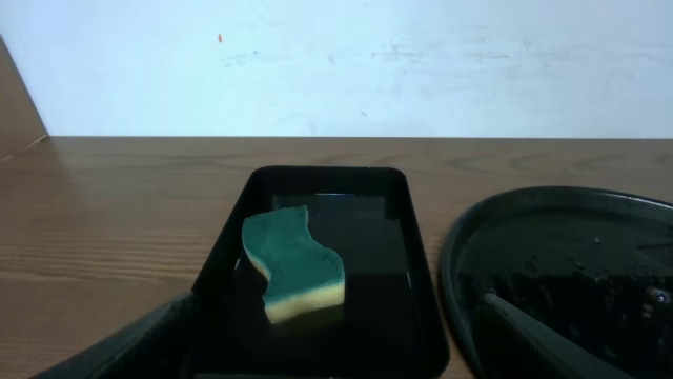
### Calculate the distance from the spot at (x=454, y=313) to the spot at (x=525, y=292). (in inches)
3.1 inches.

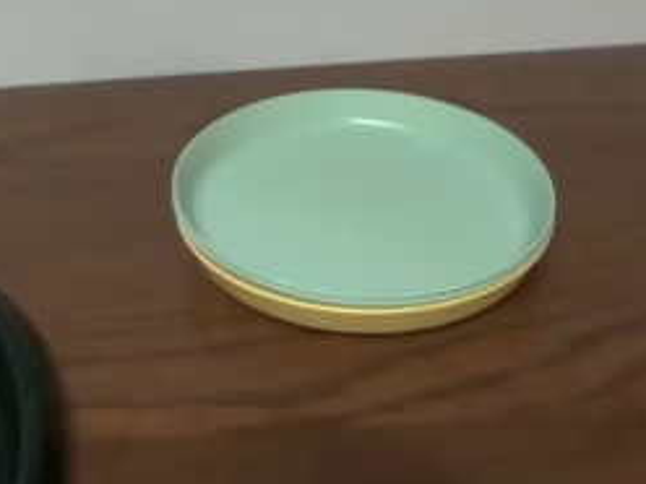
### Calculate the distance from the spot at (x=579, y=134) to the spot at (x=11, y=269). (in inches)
13.5 inches.

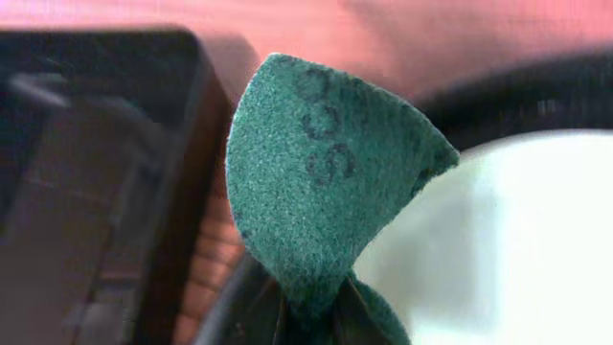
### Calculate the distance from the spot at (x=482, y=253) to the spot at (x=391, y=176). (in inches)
3.2 inches.

